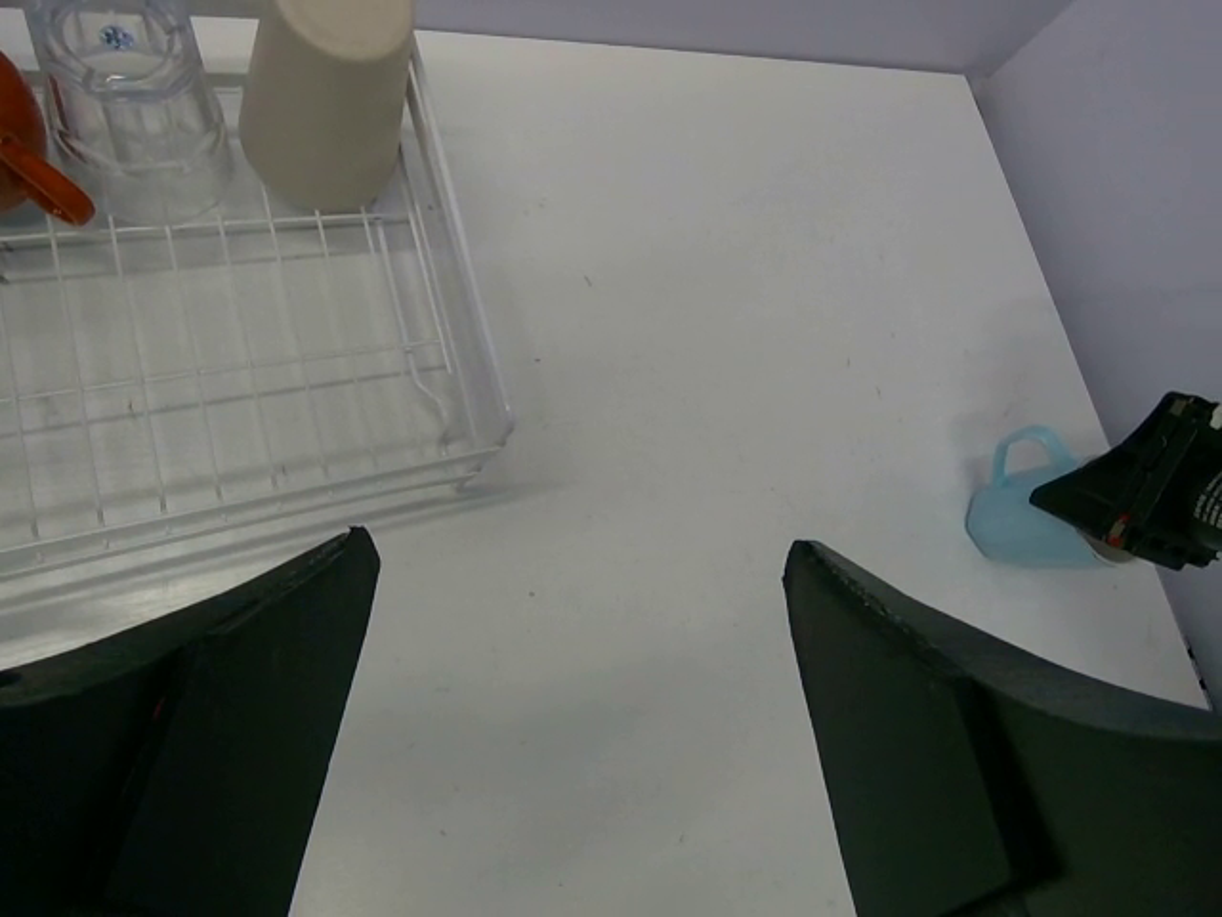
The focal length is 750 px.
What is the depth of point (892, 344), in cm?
64.3
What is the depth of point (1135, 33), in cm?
68.3
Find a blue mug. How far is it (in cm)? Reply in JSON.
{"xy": [1016, 533], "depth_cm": 57.3}
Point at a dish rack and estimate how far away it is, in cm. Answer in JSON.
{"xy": [256, 371], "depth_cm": 44.1}
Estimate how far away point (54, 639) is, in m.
0.371
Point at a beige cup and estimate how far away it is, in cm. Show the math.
Pixel: (319, 123)
Edge pixels: (247, 89), (402, 110)
Span in the image = √((402 - 247)² + (110 - 89)²) = 156 px
Physical span ≈ 7.5 cm
Depth = focal length × physical span / span in the image = 750 × 7.5 / 156 = 36.1 cm
